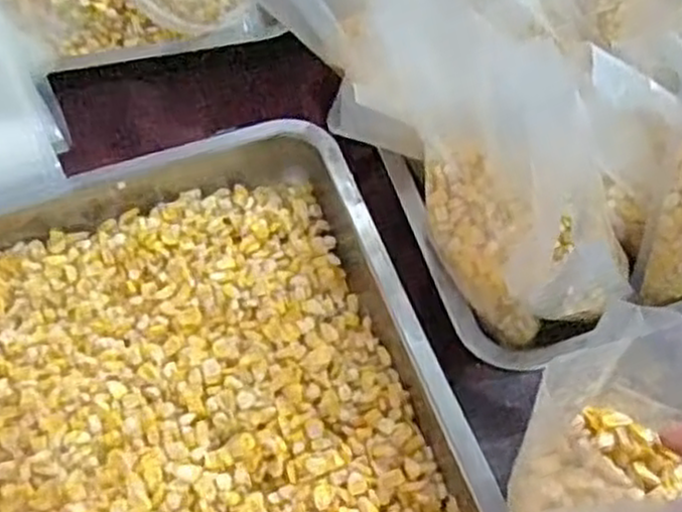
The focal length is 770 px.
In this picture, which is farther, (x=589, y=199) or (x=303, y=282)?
(x=303, y=282)

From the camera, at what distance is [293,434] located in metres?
0.432

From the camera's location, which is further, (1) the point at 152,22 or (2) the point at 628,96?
(1) the point at 152,22

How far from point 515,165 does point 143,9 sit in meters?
0.375

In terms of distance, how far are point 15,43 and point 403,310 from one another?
1.171ft

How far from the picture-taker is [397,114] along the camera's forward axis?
1.440 ft

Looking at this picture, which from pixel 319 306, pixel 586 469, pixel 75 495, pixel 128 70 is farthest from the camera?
pixel 128 70

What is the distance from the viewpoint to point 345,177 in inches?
19.90

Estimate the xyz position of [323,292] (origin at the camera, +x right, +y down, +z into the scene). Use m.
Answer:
(-0.010, 0.024, 0.497)

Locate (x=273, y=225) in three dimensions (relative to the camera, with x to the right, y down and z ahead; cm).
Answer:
(-4.4, -2.0, 52.5)

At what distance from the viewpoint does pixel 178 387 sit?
448 mm

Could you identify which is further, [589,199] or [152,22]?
[152,22]

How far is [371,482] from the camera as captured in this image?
0.412 metres

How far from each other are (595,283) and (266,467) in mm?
209

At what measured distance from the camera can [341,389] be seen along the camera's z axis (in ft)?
1.470

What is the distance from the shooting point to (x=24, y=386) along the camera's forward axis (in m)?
0.463

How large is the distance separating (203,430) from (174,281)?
10.8 cm

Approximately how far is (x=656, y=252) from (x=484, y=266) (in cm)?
10.3

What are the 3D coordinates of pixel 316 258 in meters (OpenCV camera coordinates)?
(-0.015, 0.002, 0.510)

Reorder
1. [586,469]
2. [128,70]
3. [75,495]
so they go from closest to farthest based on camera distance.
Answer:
1. [586,469]
2. [75,495]
3. [128,70]

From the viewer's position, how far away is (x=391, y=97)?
0.437 m

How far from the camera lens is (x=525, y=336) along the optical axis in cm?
44.6

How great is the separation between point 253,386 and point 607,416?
7.88 inches
